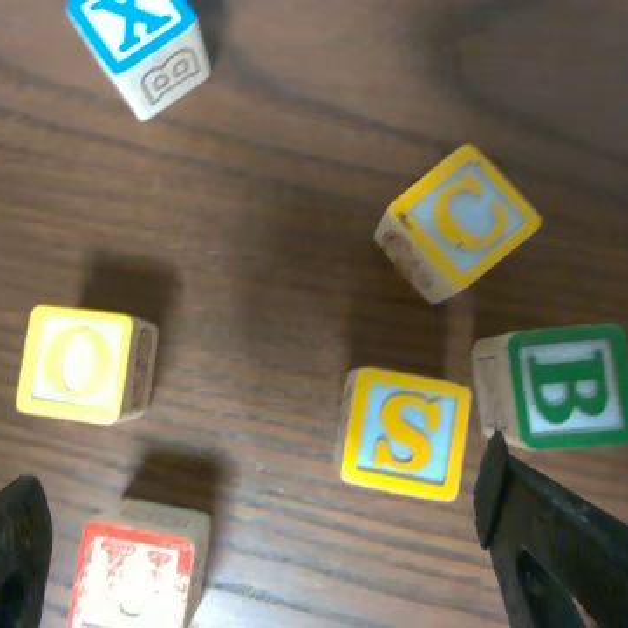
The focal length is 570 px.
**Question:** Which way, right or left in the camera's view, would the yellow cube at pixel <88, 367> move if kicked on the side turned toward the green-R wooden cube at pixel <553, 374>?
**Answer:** left

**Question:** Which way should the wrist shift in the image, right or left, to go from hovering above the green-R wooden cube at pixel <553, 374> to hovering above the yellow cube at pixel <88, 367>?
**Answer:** left

